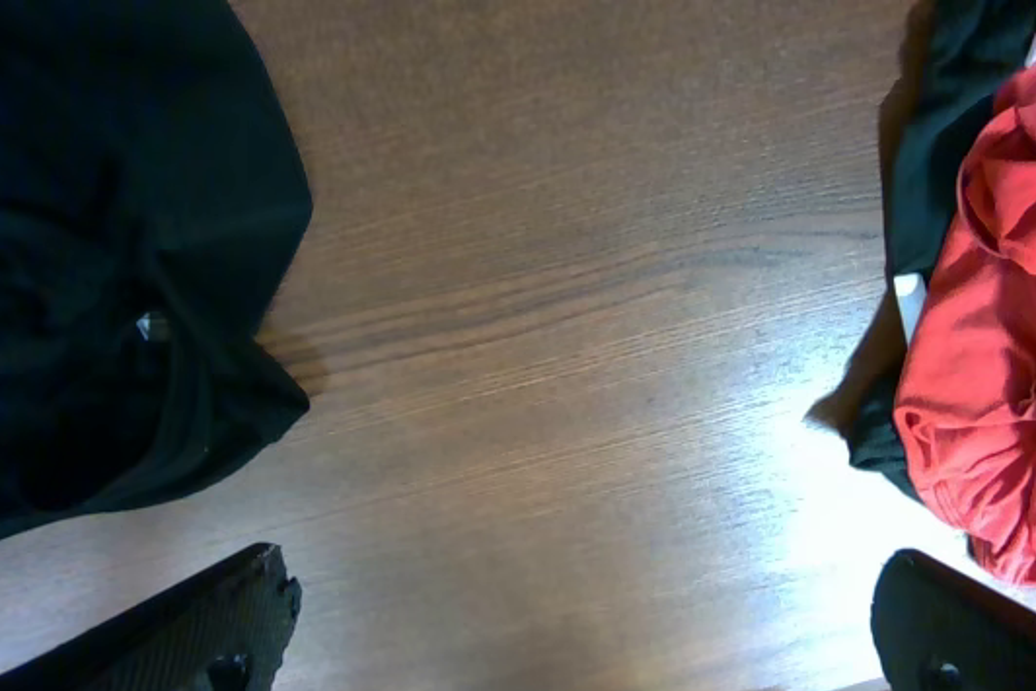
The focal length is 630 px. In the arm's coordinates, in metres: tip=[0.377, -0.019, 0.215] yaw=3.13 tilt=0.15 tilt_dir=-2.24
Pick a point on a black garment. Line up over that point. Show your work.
Black garment: pixel (141, 197)
Where the gripper would land: (543, 279)
Error right in the picture ~ -0.174 m
Error up in the picture ~ 0.040 m
Picture right, in the arm's axes = (cos(yaw), sin(yaw)) = (cos(3.13), sin(3.13)) = (-1.000, 0.012)
Picture up, in the arm's axes = (-sin(yaw), cos(yaw)) = (-0.012, -1.000)
Move = error right * picture right + error up * picture up = -0.174 * (-1.000, 0.012) + 0.040 * (-0.012, -1.000) = (0.174, -0.042) m
Goal = tip + move = (0.377, -0.019) + (0.174, -0.042) = (0.551, -0.061) m
Distance to move = sqrt(0.174**2 + (-0.042)**2) = 0.179 m
Lined up already (within 0.02 m)? 0.179 >= 0.02, so no
